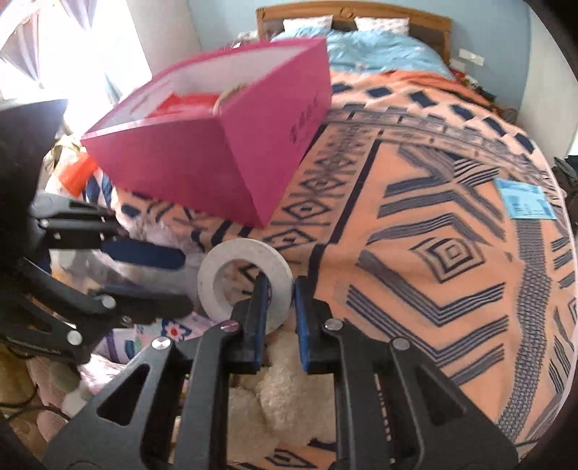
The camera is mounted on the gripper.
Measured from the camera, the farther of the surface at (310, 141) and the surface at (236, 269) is the surface at (310, 141).
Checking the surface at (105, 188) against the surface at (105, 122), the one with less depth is the surface at (105, 122).
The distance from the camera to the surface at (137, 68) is 160 cm.
